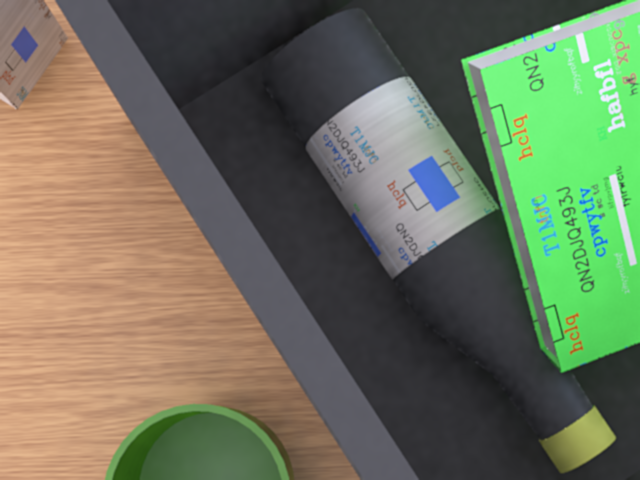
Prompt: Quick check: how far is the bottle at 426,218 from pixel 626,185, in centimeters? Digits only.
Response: 8.9

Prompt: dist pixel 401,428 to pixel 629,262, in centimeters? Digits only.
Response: 14.2

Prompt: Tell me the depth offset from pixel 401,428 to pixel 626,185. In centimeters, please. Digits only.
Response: -8.3

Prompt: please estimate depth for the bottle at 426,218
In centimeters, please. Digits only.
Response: 52.3

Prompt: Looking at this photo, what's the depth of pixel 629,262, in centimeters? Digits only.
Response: 49.6

